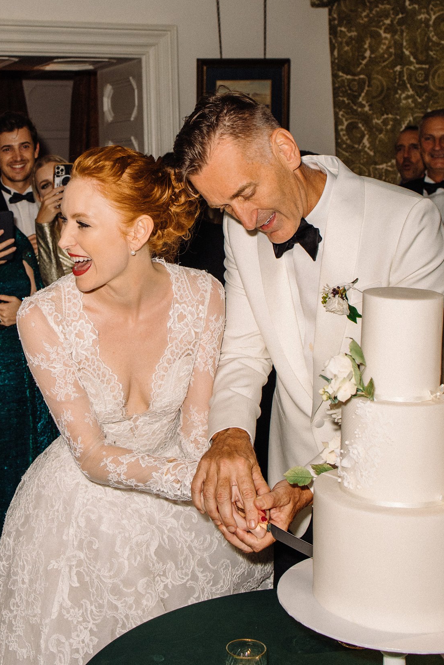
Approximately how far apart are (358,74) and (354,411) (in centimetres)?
442

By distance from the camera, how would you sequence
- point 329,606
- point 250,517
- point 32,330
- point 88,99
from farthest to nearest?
point 88,99
point 32,330
point 250,517
point 329,606

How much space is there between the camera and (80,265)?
1.99m

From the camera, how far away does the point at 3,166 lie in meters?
4.20

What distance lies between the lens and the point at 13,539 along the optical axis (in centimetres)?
216

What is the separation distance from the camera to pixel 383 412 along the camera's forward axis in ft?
3.97

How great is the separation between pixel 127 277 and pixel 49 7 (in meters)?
3.00

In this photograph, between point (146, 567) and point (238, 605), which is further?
point (146, 567)

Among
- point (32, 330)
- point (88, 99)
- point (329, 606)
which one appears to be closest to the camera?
point (329, 606)

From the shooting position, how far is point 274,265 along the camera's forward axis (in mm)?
2136

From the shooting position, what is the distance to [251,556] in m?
2.23

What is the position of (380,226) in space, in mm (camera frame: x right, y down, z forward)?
(391, -261, 1941)

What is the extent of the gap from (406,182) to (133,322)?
2.91 meters

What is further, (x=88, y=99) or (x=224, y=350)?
(x=88, y=99)

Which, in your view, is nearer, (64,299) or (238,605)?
(238,605)

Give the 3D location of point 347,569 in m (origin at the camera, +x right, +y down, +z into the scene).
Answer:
(0.19, 0.36, 1.22)

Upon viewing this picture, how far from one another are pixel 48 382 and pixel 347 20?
160 inches

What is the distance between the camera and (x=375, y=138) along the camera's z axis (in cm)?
517

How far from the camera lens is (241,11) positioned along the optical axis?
5025 mm

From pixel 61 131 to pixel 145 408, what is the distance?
722cm

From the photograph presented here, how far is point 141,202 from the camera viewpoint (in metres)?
2.01

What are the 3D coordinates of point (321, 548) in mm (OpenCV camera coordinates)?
(157, 344, 1270)

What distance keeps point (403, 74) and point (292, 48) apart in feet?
2.78
